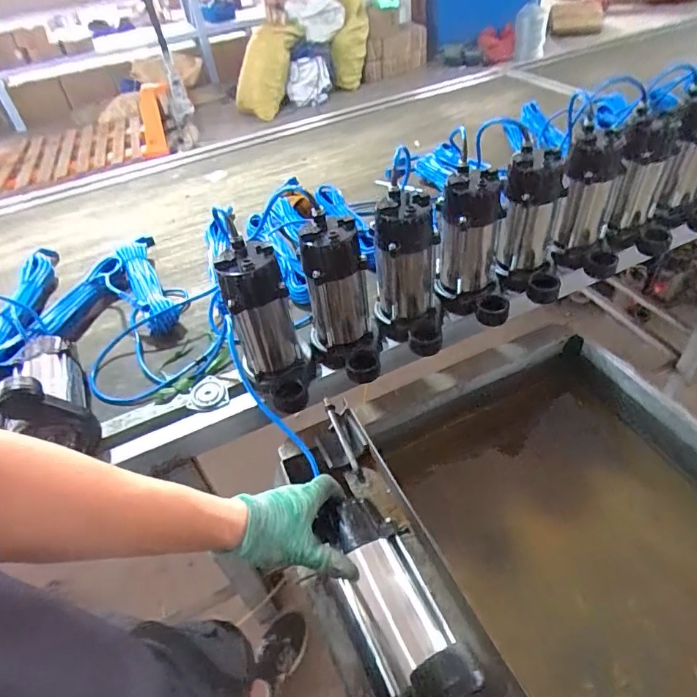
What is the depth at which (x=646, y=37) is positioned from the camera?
210.4 cm

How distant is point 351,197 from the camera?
1418mm

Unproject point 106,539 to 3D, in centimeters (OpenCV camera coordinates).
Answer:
(-20.9, 16.5, 41.7)

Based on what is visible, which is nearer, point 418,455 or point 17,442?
point 17,442

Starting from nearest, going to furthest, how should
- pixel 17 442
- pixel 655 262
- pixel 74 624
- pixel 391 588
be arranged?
1. pixel 74 624
2. pixel 17 442
3. pixel 391 588
4. pixel 655 262

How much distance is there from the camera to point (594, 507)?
30.82 inches

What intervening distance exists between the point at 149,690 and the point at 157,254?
1.065 m

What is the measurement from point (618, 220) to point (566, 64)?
163.0cm

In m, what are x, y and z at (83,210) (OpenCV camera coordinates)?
(-0.806, -0.420, 1.475)

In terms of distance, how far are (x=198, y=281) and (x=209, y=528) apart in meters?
0.730

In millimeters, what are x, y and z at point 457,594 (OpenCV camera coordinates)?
(129, 290, 569)

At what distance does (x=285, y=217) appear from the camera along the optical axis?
1.136 m

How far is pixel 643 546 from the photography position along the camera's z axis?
733 millimetres

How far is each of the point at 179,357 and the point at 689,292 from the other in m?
2.202

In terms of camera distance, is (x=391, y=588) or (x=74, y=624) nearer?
(x=74, y=624)

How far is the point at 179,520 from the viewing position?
432 mm

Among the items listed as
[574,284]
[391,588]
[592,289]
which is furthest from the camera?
[592,289]

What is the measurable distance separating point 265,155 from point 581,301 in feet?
4.773

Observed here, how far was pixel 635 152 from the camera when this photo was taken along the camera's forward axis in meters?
0.871

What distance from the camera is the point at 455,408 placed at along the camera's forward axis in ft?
2.835

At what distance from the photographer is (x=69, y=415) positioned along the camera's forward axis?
0.709m

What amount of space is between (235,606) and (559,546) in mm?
851

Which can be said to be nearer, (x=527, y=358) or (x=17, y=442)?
(x=17, y=442)
